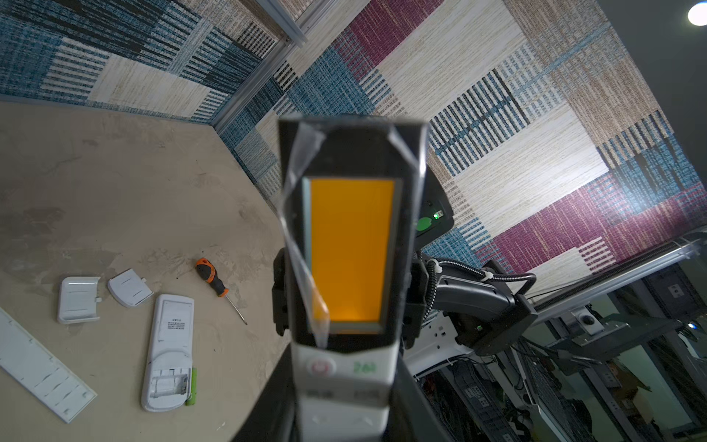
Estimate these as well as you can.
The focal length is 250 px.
<question>Measured from the camera, is the surface at (580, 213) farther than the surface at (48, 32)?</question>
<answer>Yes</answer>
<question>Find the depth of the surface at (164, 159). No need to be exact. Answer in a sentence.</question>
<answer>From the viewpoint of this photo, the surface at (164, 159) is 0.56 meters away.</answer>
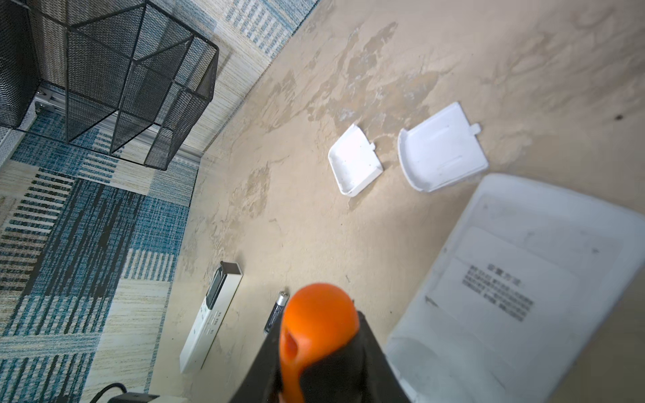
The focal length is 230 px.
<question>Measured from the camera, is the surface at (283, 378) farther than the surface at (311, 70)?</question>
<answer>No</answer>
<question>Find the depth of the surface at (305, 247). No need to be exact. Answer in a sentence.</question>
<answer>From the viewpoint of this photo, the surface at (305, 247) is 0.22 meters away.</answer>
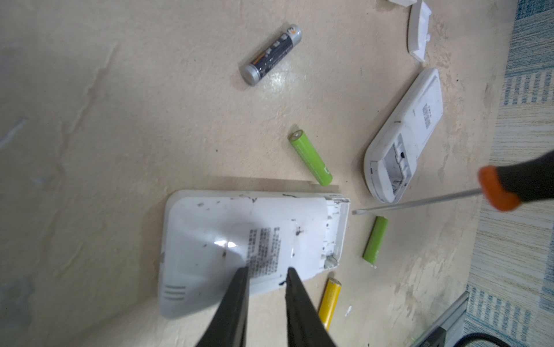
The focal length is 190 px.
<question>Measured from the camera, is the surface at (104, 101) farther than the surface at (349, 47)?</question>
<answer>No</answer>
<question>Find the depth of the surface at (215, 236). No need to be exact. Answer in a sentence.</question>
<answer>From the viewpoint of this photo, the surface at (215, 236) is 0.09 meters away.</answer>
